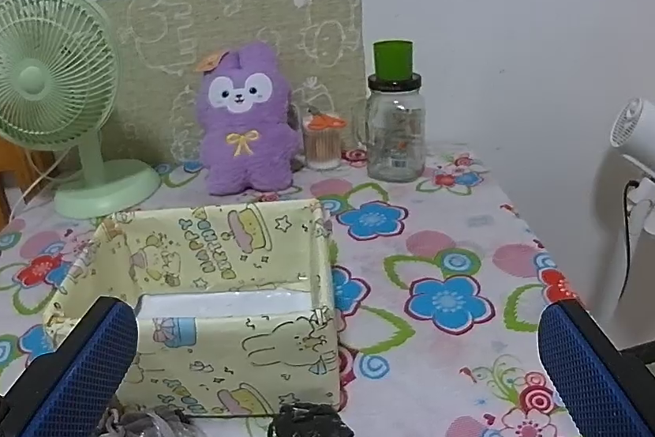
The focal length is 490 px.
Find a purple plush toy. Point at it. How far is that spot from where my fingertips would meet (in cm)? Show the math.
Where the fingertips would meet: at (340, 298), depth: about 12.9 cm
Purple plush toy: at (250, 145), depth: about 63.9 cm
Ahead = object depth - fingertip depth = 63.9 - 12.9 = 51.0 cm
Right of the fingertips: about -11.5 cm
Down from the fingertips: about -6.2 cm
Total distance = sqrt(ahead^2 + right^2 + down^2) = sqrt(51.0^2 + (-11.5)^2 + (-6.2)^2) = 52.6 cm
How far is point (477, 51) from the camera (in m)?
0.744
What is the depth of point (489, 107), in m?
0.778
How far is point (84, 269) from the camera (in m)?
0.334
